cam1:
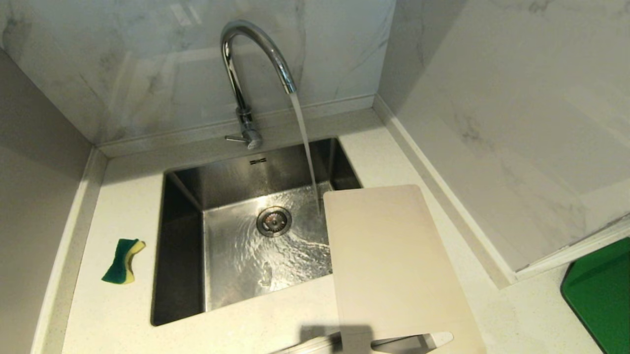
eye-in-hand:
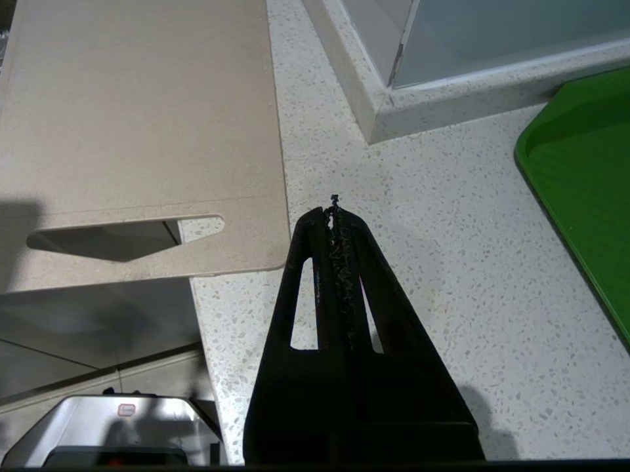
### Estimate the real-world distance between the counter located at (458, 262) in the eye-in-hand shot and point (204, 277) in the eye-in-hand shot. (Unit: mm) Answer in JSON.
{"value_mm": 192}

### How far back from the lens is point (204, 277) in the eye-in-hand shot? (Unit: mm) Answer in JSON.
{"value_mm": 309}

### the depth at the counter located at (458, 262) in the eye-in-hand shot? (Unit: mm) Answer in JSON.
{"value_mm": 329}

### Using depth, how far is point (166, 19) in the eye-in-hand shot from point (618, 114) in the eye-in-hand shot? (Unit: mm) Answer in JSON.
{"value_mm": 418}

